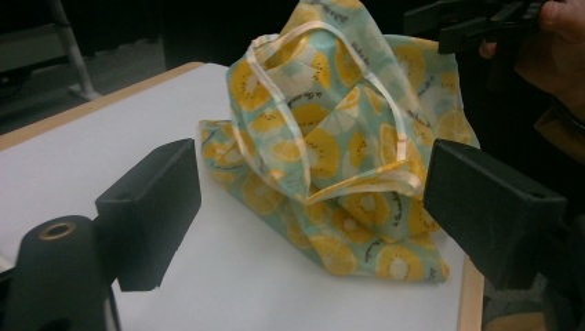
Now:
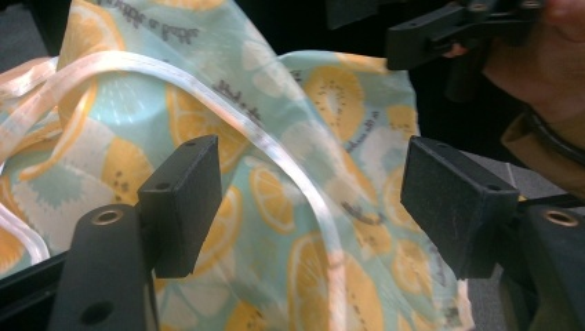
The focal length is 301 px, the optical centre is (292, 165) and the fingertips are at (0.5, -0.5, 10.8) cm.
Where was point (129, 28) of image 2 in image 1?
[324, 13]
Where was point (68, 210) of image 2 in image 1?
[296, 77]
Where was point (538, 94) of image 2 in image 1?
[557, 85]
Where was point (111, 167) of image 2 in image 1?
[315, 61]
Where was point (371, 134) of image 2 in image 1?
[428, 90]
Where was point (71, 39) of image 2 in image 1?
[297, 18]
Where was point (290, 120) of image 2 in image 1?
[384, 63]
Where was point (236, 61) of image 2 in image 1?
[362, 33]
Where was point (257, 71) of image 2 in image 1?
[371, 38]
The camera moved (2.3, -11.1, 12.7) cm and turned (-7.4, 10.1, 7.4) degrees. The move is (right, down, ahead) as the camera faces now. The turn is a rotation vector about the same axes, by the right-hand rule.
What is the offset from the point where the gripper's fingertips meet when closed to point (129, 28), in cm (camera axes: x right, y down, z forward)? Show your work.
In image 1: (324, 13)
Lens distortion: small
With the camera's turn undone = (324, 13) rotated by (7.4, -10.1, -7.4) degrees = (247, -40)
Parallax in x = 247 - 129 = 118 px
Pixels from centre = 247 - 292 = -45 px
Depth = (focal length * move right - pixels from centre * move ahead) / parallax = (301 * 2.3 - (-45) * 12.7) / 118 = (692.3 - (-571.5)) / 118 = 1263.8 / 118 = 10.7 cm
Right of the camera ≈ -5.9 cm
Down from the camera ≈ -5.0 cm
From the fingertips = (right, down, depth) - fingertips = (-5.9, -5.0, 10.7) - (0.5, -0.5, 10.8) = (-6.4, -4.5, -0.1) cm
If I closed now, would that point be between the fingertips? no
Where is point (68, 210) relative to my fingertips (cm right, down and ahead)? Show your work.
In image 1: (296, 77)
Lens distortion: small
With the camera's turn undone = (296, 77) rotated by (7.4, -10.1, -7.4) degrees = (227, 35)
Parallax in y = 35 - 210 = -175 px
Pixels from centre = 35 - 165 = -130 px
Depth = (focal length * move down - pixels from centre * move ahead) / parallax = (301 * (-11.1) - (-130) * 12.7) / (-175) = (-3341.1 - (-1651)) / (-175) = -1690.1 / (-175) = 9.7 cm
Right of the camera = (x - centre x) * depth / focal length = (68 - 292) * 9.7 / 301 = -7.2 cm
Down from the camera = (y - centre y) * depth / focal length = (210 - 165) * 9.7 / 301 = 1.5 cm
From the fingertips = (right, down, depth) - fingertips = (-7.2, 1.5, 9.7) - (0.5, -0.5, 10.8) = (-7.7, 2.0, -1.1) cm
If I closed now, would that point be between the fingertips? no
